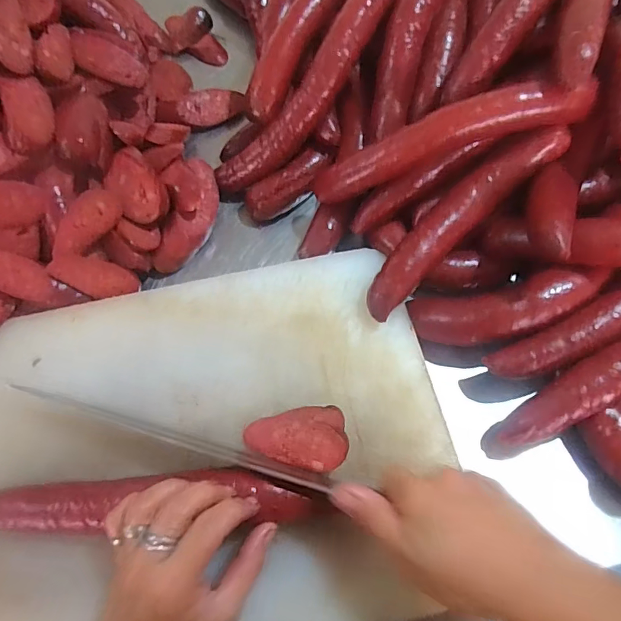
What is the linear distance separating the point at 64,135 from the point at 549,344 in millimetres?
457

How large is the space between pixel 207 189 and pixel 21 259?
0.178 m

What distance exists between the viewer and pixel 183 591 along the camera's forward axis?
10.63 inches

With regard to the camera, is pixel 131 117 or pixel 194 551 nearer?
pixel 194 551

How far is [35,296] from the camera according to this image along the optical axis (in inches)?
16.80

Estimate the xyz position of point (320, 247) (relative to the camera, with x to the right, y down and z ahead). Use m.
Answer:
(0.010, -0.061, 0.456)

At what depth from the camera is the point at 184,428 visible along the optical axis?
0.378 meters

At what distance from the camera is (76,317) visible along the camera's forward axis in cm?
42.5

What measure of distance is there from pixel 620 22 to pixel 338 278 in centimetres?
31.0

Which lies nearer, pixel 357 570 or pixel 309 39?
pixel 357 570

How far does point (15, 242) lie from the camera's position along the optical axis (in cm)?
43.1

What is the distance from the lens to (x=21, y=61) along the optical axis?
443mm

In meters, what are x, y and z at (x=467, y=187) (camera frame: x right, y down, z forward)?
(0.137, -0.107, 0.407)

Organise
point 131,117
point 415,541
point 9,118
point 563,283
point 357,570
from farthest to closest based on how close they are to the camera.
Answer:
point 131,117, point 9,118, point 563,283, point 357,570, point 415,541

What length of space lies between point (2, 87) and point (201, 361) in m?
0.305

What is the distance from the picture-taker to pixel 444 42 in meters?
0.441

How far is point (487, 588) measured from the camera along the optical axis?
0.245 meters

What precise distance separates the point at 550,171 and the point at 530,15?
5.03 inches

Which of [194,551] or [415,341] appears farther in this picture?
[415,341]

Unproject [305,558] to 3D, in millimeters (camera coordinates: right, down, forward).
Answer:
(-3, 176, 339)

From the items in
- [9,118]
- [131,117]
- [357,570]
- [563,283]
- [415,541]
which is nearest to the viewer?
[415,541]

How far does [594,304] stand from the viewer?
0.376 metres

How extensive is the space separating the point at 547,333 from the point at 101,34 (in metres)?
0.535
